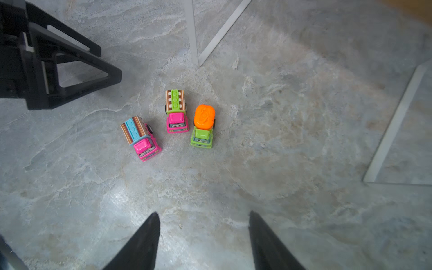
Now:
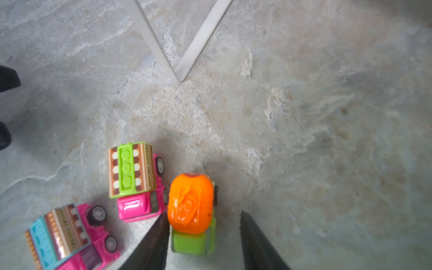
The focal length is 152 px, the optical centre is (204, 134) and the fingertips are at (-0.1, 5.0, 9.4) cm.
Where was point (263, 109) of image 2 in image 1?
[241, 86]
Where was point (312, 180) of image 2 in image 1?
[261, 122]
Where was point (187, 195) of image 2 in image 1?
[204, 111]
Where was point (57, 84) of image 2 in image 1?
[122, 58]
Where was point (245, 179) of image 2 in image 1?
[229, 119]
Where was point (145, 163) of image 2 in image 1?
[183, 99]
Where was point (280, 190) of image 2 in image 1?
[246, 125]
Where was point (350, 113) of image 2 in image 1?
[283, 93]
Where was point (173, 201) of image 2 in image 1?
[197, 113]
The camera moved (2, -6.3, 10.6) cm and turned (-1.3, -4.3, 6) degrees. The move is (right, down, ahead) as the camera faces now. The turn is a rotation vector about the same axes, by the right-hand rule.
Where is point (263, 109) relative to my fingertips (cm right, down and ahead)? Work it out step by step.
In image 1: (241, 86)
Lens distortion: small, but non-square pixels can throw off triangulation
Depth by eye ≈ 12.2 cm
Right of the camera = (x − centre x) × depth / focal length = (263 − 204) × 12.2 / 152 = 4.7 cm
Down from the camera = (y − centre y) × depth / focal length = (109 − 134) × 12.2 / 152 = -2.0 cm
Offset = (right, down, depth) − fingertips = (4.7, -2.0, 12.2) − (-0.1, 5.0, 9.4) = (4.8, -7.0, 2.8) cm
If I closed now, would that point be between the fingertips? no
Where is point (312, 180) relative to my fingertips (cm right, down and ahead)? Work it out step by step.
In image 1: (261, 122)
Lens distortion: small
Without the rotation = (261, 122) rotated by (1.3, 4.3, -6) degrees = (273, 111)
Shift in y = 111 − 180 = -69 px
Pixels from centre = 111 − 134 = -23 px
Depth = (focal length × move down − pixels from centre × move ahead) / shift = (152 × (-6.3) − (-23) × 10.6) / (-69) = (-957.6 − (-243.8)) / (-69) = -713.8 / (-69) = 10.3 cm
Right of the camera = (x − centre x) × depth / focal length = (312 − 204) × 10.3 / 152 = 7.3 cm
Down from the camera = (y − centre y) × depth / focal length = (180 − 134) × 10.3 / 152 = 3.1 cm
Offset = (right, down, depth) − fingertips = (7.3, 3.1, 10.3) − (-0.1, 5.0, 9.4) = (7.4, -1.9, 0.9) cm
If I closed now, would that point be between the fingertips? no
